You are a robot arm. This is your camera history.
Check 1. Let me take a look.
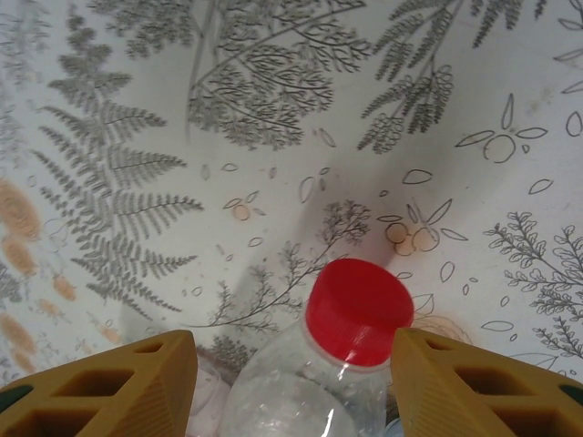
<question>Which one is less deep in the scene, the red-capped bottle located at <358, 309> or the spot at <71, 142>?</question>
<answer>red-capped bottle located at <358, 309></answer>
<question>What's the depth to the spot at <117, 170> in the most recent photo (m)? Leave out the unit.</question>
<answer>0.164</answer>
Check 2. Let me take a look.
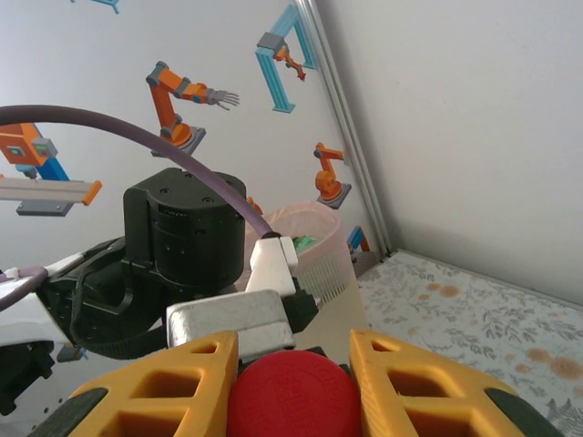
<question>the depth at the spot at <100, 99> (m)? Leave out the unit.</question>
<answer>0.689</answer>
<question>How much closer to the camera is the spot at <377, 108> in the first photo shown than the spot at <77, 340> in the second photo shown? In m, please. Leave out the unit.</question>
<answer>0.127</answer>
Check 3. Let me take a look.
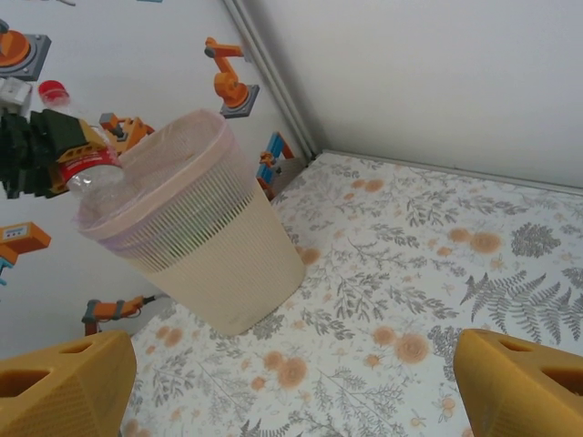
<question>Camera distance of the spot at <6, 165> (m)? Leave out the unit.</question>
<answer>0.375</answer>
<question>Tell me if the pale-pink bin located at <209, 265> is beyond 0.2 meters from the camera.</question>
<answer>Yes</answer>
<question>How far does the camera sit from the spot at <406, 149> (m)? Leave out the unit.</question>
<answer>0.777</answer>
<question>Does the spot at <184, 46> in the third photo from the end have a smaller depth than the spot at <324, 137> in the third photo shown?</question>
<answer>Yes</answer>
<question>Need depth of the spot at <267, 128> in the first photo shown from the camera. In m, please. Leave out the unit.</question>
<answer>0.126</answer>
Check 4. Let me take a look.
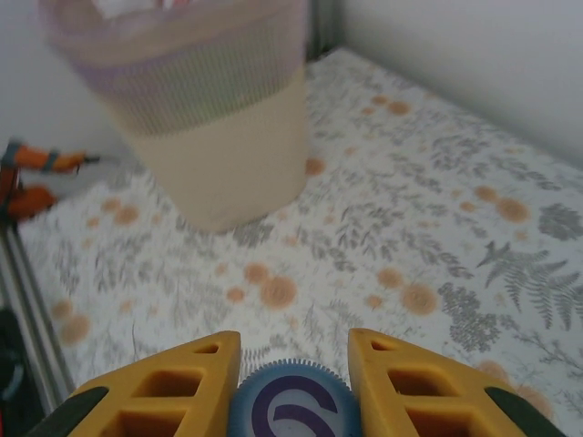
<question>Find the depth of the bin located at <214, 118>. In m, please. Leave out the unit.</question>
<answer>0.360</answer>
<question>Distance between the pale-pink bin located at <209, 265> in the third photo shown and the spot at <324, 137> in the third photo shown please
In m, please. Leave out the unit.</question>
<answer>0.593</answer>
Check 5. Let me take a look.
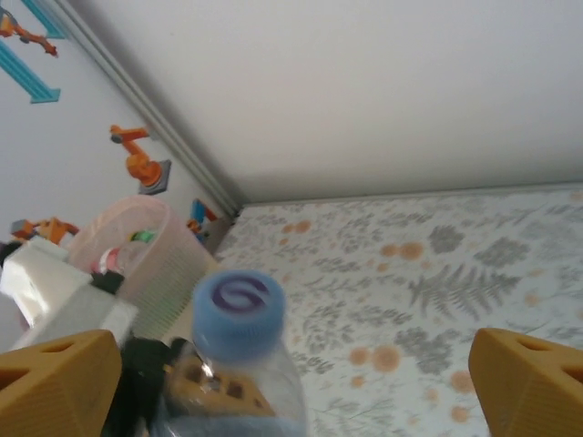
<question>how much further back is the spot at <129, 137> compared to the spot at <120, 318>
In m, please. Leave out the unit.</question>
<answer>0.676</answer>
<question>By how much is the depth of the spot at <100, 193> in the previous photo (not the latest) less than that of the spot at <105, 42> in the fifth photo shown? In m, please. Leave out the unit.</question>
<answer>0.150</answer>
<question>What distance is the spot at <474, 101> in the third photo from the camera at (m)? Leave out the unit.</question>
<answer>0.581</answer>
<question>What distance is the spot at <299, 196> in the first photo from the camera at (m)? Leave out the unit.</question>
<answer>0.134</answer>
